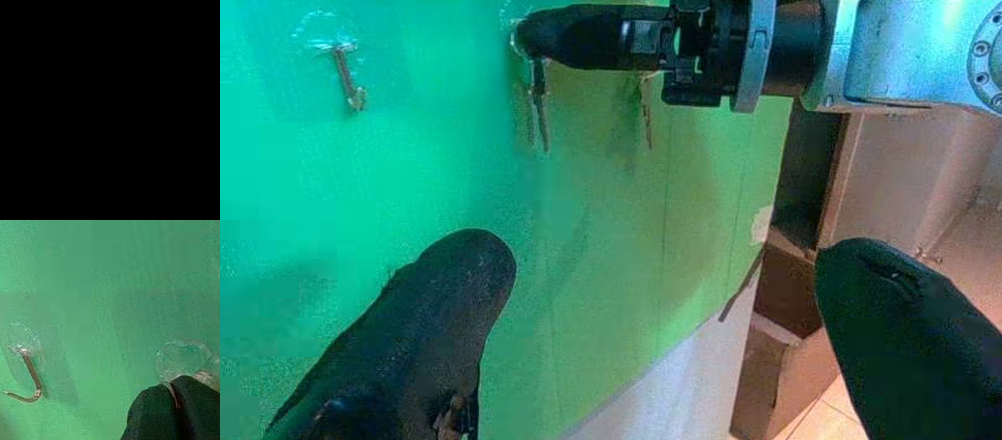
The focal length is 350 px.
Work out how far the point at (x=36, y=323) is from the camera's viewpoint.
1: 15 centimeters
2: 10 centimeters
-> 1: 15 centimeters
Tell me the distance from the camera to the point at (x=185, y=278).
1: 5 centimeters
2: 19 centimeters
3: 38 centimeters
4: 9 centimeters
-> 4: 9 centimeters
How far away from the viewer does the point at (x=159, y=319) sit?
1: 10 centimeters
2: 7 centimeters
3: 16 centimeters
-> 1: 10 centimeters
